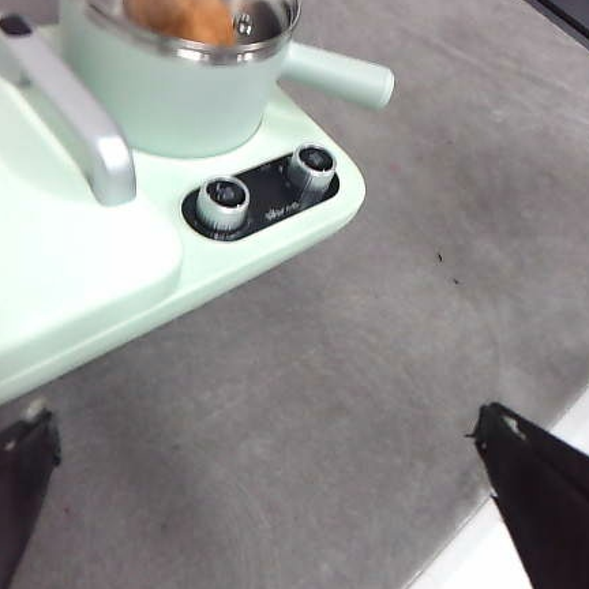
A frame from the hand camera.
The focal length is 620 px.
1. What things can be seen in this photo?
A pale green cooking appliance with two knobs and a pot holding something orange-brown, on a grey surface, with dark gripper fingers at the edges.
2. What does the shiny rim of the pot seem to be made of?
Metal
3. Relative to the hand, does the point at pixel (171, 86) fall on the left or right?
left
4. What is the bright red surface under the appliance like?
The surface is grey, not red.
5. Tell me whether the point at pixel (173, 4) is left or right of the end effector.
left
